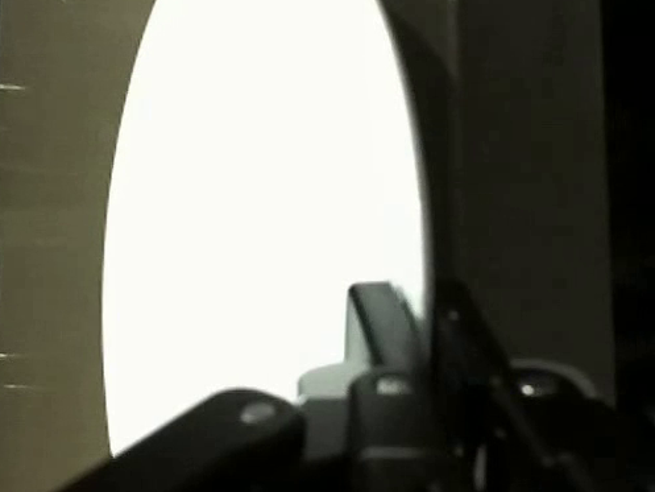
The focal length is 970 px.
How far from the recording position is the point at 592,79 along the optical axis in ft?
0.694

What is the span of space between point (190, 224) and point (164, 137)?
1.19 inches

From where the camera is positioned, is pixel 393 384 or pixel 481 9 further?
pixel 481 9

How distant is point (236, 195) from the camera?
0.272 m

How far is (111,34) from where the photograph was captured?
40.5 centimetres

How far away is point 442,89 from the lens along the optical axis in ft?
0.645

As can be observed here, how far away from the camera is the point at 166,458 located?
111 millimetres

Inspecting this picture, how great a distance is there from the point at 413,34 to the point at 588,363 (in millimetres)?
77

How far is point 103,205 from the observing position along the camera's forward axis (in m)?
0.406

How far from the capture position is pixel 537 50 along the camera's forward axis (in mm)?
205

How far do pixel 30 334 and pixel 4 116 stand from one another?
0.157 m

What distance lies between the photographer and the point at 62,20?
47.7 cm

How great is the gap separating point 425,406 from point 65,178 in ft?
1.205

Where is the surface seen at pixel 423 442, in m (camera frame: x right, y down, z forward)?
(0.011, 0.023, 0.116)

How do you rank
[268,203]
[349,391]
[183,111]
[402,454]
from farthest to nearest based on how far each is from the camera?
[183,111]
[268,203]
[349,391]
[402,454]

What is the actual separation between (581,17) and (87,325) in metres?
0.277

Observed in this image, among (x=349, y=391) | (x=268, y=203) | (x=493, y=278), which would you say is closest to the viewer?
(x=349, y=391)

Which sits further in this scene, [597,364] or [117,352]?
[117,352]

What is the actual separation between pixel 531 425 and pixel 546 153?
0.291ft

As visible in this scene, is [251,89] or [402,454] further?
[251,89]

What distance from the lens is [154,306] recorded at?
12.01 inches

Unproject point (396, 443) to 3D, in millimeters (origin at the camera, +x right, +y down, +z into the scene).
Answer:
(8, 24, 117)

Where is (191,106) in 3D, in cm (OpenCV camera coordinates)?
(-4.1, -4.2, 28.9)
